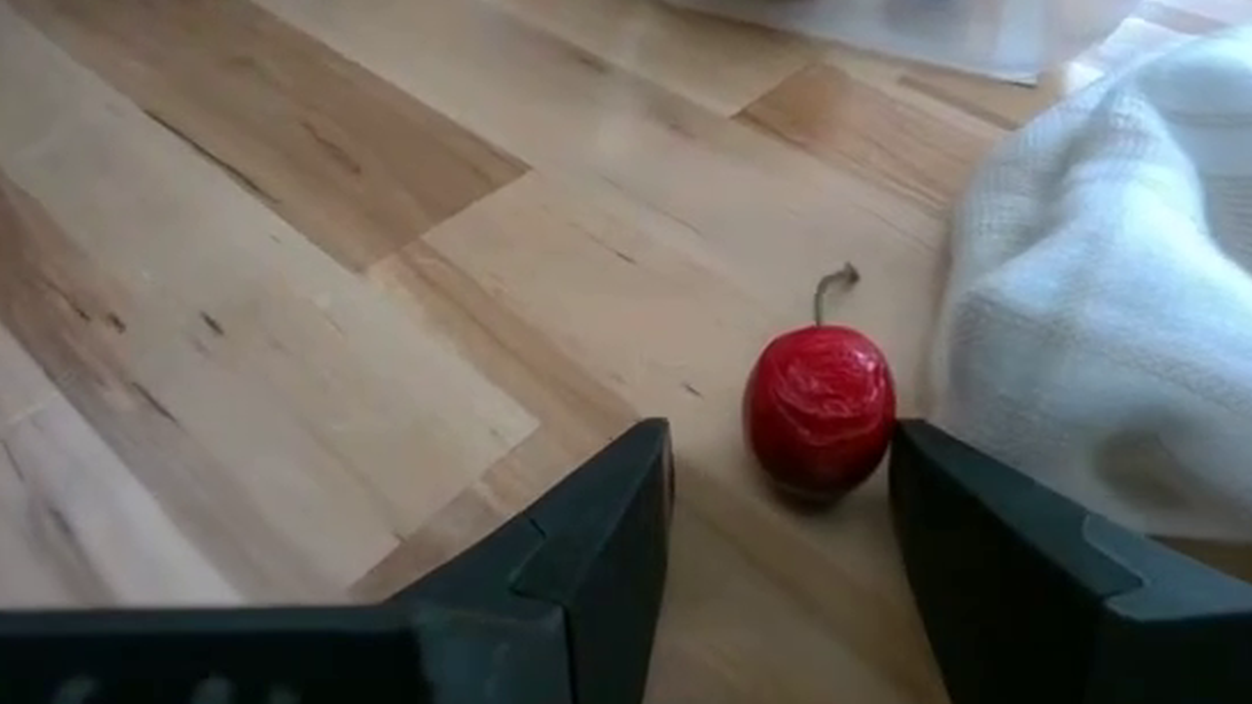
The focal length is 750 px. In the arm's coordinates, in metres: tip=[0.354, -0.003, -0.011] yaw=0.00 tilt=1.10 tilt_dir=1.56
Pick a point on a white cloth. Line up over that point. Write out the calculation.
White cloth: pixel (1211, 253)
Spot straight below the gripper: (789, 449)
Offset right in the image ≈ 0.049 m
Offset up in the image ≈ 0.007 m
Image right, in the arm's axes = (cos(yaw), sin(yaw)) = (cos(0.00), sin(0.00)) = (1.000, 0.000)
Image up, in the arm's axes = (-sin(yaw), cos(yaw)) = (0.000, 1.000)
Move = offset right × image right + offset up × image up = 0.049 × (1.000, 0.000) + 0.007 × (0.000, 1.000) = (0.049, 0.007) m
New position = tip + move = (0.354, -0.003) + (0.049, 0.007) = (0.403, 0.004) m
Length of the move = √(0.049² + 0.007²) = 0.049 m
Lined up before moving (within 0.02 m)? 0.049 ≥ 0.02, so no
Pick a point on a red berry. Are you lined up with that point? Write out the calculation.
Red berry: pixel (819, 407)
Spot straight below the gripper: (789, 449)
Offset right in the image ≈ 0.003 m
Offset up in the image ≈ -0.001 m
Image right, in the arm's axes = (cos(yaw), sin(yaw)) = (cos(0.00), sin(0.00)) = (1.000, 0.000)
Image up, in the arm's axes = (-sin(yaw), cos(yaw)) = (0.000, 1.000)
Move = offset right × image right + offset up × image up = 0.003 × (1.000, 0.000) + (-0.001) × (0.000, 1.000) = (0.003, -0.001) m
New position = tip + move = (0.354, -0.003) + (0.003, -0.001) = (0.357, -0.004) m
Length of the move = √(0.003² + (-0.001)²) = 0.003 m
Lined up (within 0.02 m)? 0.003 < 0.02, so yes
